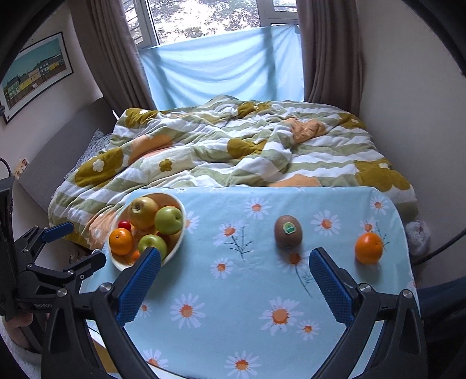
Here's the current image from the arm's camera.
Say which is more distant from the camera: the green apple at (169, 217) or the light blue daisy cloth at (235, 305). green apple
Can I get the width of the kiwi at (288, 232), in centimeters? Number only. 5
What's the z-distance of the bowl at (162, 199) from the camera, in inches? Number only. 15
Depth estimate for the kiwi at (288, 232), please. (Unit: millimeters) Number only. 284
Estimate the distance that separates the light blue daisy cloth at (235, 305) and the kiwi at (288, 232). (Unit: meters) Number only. 0.15
